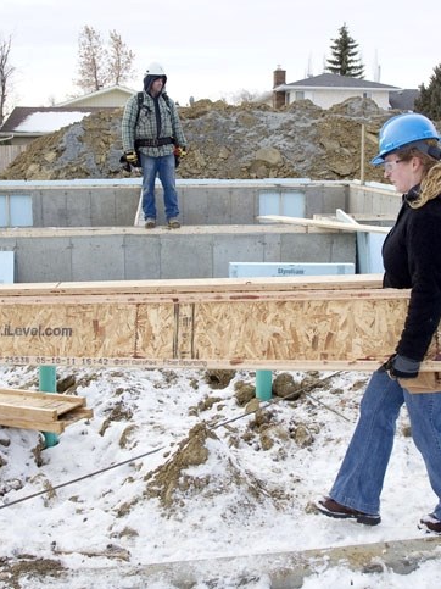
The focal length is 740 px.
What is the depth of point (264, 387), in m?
5.613
